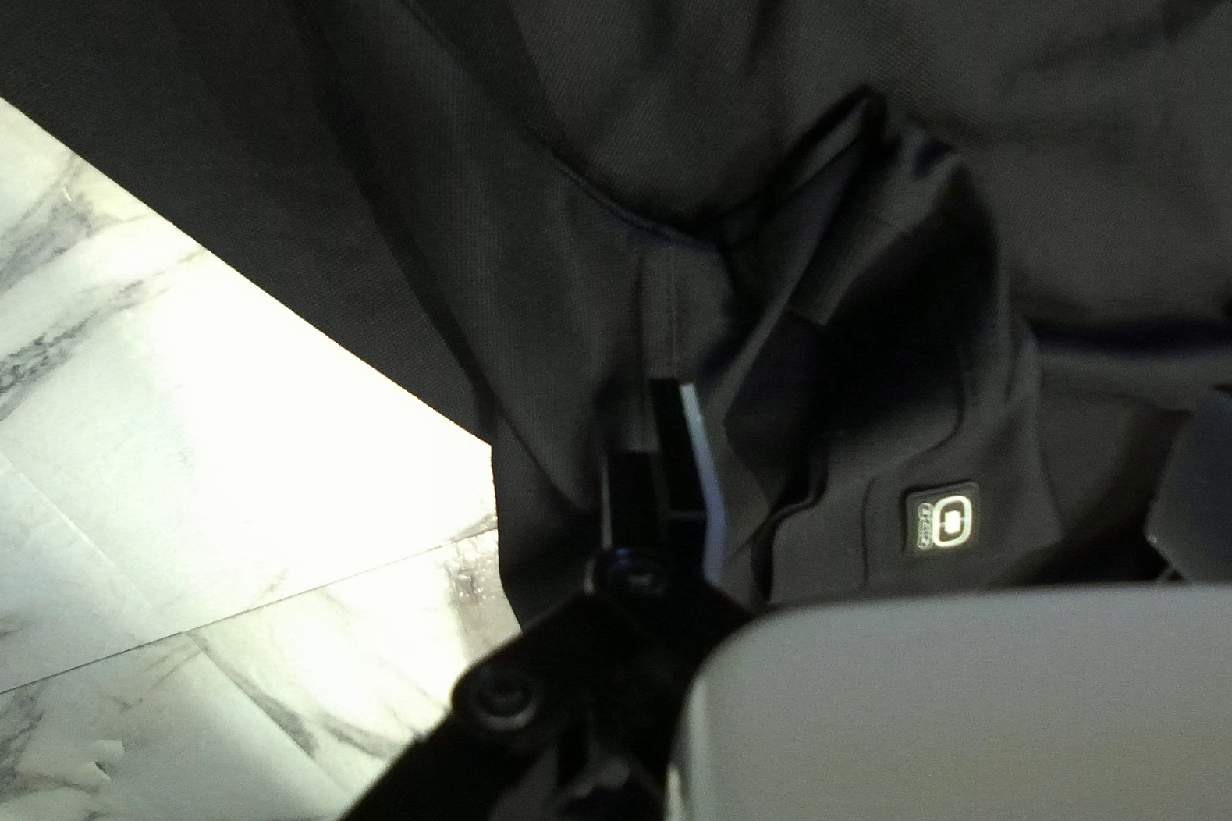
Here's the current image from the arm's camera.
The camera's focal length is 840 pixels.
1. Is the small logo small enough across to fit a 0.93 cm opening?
No
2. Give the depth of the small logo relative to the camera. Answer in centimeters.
24.4 cm
